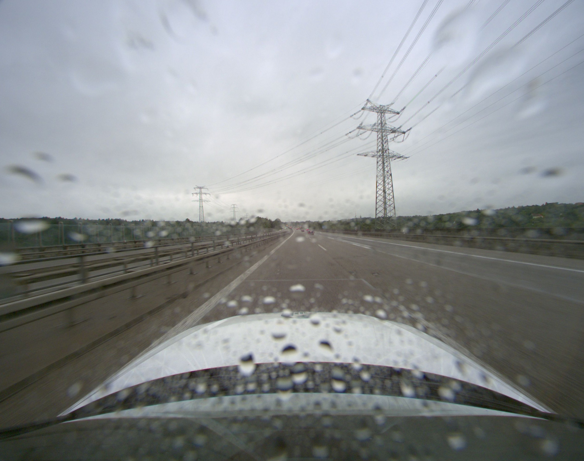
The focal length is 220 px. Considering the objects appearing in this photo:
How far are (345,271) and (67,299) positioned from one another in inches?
279

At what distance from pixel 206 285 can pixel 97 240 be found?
30.8m

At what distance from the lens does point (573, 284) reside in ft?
18.5

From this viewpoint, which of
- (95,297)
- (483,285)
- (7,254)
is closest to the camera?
(95,297)

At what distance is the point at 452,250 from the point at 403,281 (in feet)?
36.4

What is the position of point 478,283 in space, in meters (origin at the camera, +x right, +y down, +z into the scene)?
(4.97, 1.46, 5.95)

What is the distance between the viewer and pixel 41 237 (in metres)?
21.4

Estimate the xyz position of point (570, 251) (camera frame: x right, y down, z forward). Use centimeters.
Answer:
(1460, 120, 1163)

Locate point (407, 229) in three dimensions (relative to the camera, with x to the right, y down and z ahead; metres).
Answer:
(15.83, 0.10, 31.20)

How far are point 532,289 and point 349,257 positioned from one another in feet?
24.0

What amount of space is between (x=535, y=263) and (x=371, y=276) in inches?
297

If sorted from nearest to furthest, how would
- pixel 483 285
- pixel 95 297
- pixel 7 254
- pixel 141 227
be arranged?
pixel 95 297 < pixel 483 285 < pixel 7 254 < pixel 141 227

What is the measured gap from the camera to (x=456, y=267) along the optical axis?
27.1 ft

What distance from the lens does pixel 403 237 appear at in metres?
30.4

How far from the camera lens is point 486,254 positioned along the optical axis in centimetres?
1205

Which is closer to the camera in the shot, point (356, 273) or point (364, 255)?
point (356, 273)

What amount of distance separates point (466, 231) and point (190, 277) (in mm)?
23204

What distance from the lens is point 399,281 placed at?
6.43 metres

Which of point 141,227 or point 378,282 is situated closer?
point 378,282

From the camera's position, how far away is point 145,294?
5.04 m

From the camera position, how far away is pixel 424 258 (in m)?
11.1

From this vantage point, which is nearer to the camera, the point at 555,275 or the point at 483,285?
the point at 483,285

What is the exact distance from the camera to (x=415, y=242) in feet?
75.7
